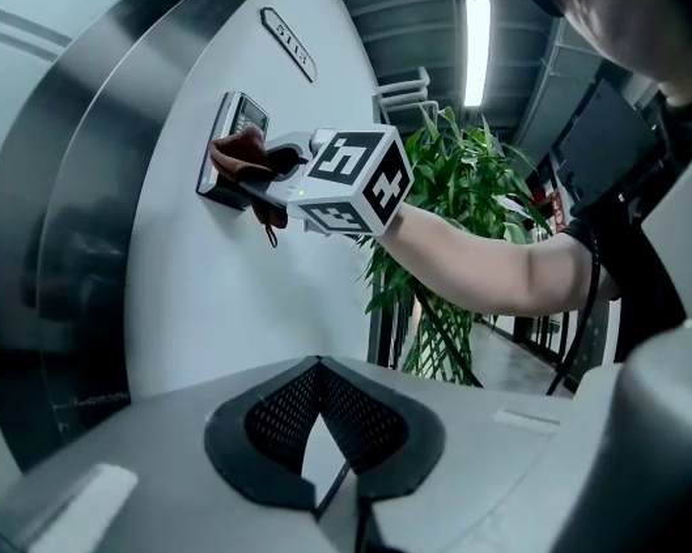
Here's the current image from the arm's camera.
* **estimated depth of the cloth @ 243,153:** 177 mm
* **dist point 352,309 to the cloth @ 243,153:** 679 mm
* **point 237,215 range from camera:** 275 mm
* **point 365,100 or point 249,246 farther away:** Point 365,100
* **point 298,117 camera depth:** 400 mm
